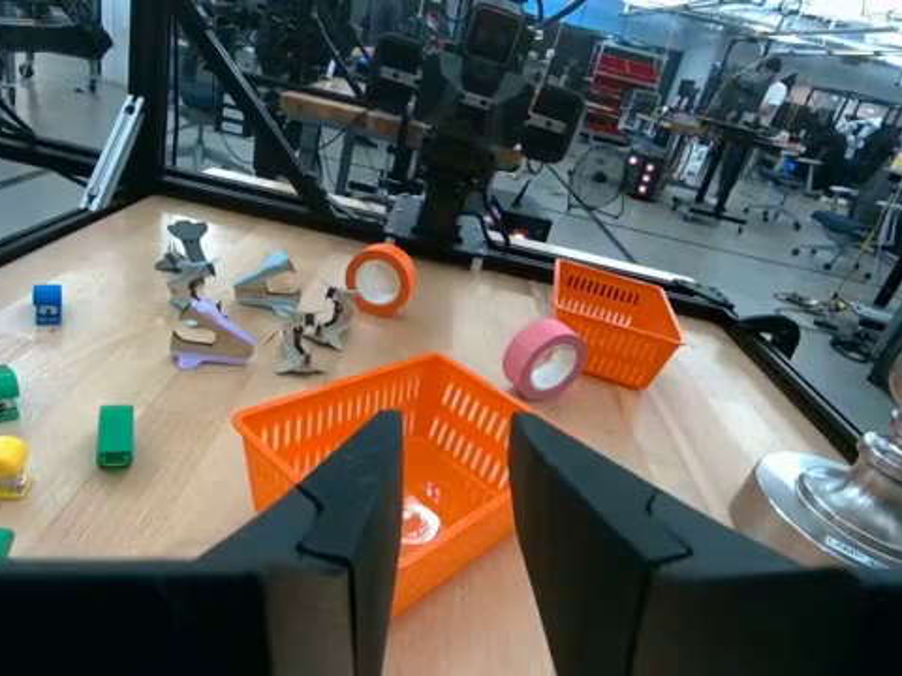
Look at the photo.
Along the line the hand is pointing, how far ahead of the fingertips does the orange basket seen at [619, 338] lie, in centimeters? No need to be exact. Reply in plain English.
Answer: Along the gripper's pointing direction, the orange basket seen at [619, 338] lies ahead of the fingertips by 39 centimeters.
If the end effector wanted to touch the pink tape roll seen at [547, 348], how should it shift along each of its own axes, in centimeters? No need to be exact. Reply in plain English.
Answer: The TCP reaches the pink tape roll seen at [547, 348] after a tool-frame translation of 9 centimeters to the right, 11 centimeters down and 32 centimeters forward.
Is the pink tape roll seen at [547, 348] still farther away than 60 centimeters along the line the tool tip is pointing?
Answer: No
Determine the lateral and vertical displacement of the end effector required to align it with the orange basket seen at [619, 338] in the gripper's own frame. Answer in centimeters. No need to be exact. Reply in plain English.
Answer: Aligning the claw with the orange basket seen at [619, 338] in the tool frame takes 17 centimeters to the right and 13 centimeters down.
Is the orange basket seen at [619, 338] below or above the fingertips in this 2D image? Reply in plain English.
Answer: The orange basket seen at [619, 338] appears above the fingertips in the 2D image.
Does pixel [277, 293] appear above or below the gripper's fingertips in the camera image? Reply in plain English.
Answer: In the camera image, pixel [277, 293] is above the gripper's fingertips.
